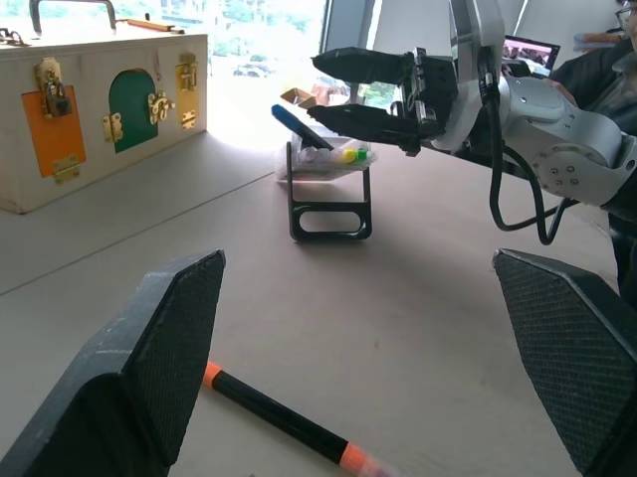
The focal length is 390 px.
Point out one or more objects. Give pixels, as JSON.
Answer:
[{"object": "pen holder", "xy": [328, 189]}]

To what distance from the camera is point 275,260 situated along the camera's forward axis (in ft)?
1.03

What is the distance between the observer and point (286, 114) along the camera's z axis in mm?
293

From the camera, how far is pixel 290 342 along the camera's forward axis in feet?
0.81

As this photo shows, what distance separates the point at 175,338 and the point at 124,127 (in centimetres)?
35.7

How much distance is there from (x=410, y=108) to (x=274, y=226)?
152mm

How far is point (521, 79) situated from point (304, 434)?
11.54 inches

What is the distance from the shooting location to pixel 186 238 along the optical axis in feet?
1.04

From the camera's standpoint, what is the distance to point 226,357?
0.23 metres

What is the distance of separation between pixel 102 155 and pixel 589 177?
0.41 metres

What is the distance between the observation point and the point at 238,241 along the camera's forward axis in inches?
12.88

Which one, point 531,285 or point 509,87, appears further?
point 509,87

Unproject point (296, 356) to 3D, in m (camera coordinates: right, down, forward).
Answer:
(-0.014, 0.070, 0.238)

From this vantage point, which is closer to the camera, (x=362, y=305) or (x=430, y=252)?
(x=362, y=305)

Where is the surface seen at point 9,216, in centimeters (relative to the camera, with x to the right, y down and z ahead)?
(-24.1, -1.9, 30.0)

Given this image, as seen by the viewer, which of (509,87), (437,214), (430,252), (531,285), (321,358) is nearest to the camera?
(531,285)

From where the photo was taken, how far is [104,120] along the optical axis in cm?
33.9

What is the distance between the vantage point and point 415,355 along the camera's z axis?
0.25 metres
